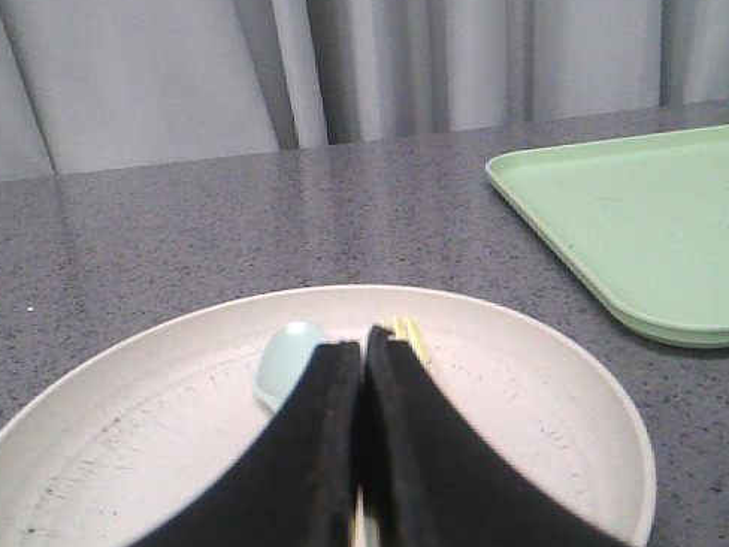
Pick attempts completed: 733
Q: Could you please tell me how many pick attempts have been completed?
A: 733 pick attempts.
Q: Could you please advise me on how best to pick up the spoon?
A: Close the gripper gently around its handle and lift it straight up.
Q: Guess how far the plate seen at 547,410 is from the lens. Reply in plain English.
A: Approximately 0.257 meters.
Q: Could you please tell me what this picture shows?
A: A dark gripper is over a whitish plate holding a pale blue spoon and a yellow fork, with a green tray nearby on a dark speckled surface.
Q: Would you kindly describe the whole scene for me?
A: A round, whitish plate sits in the foreground on a dark, speckled surface, with a pale blue spoon and a yellow fork on it, partly hidden by a dark gripper. A light green tray-like object lies to the right. Grey, curtain-like folds fill the background.
